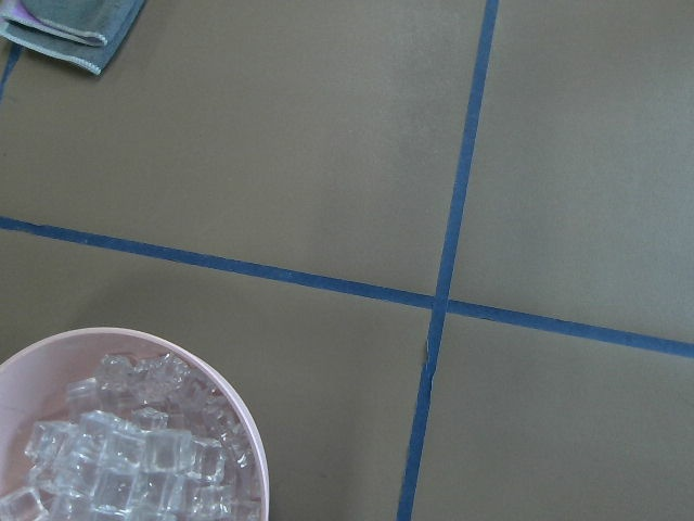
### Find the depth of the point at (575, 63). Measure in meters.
0.404 m

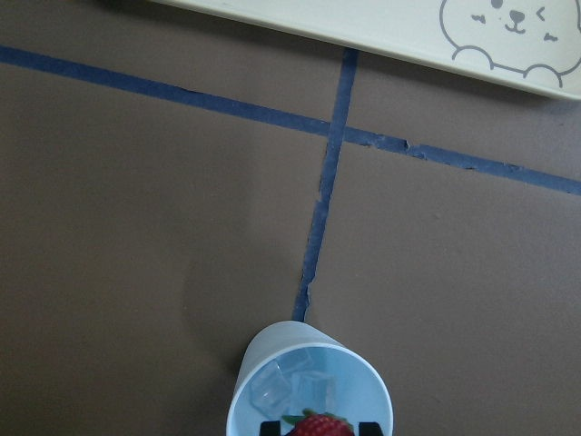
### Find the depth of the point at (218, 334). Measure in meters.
0.267 m

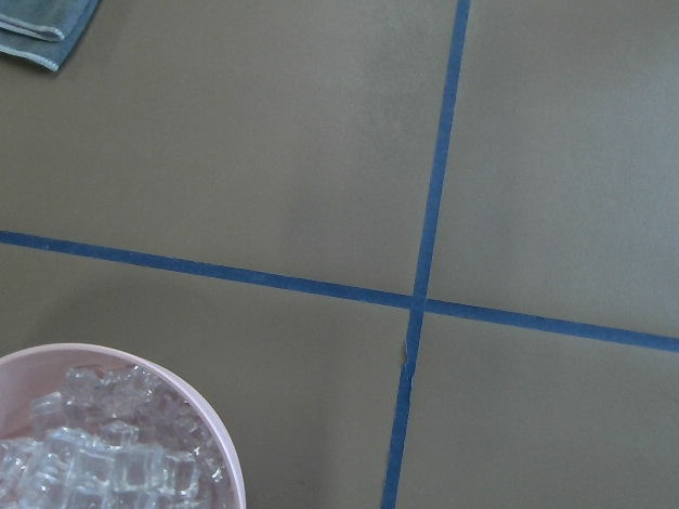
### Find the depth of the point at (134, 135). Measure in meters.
0.400 m

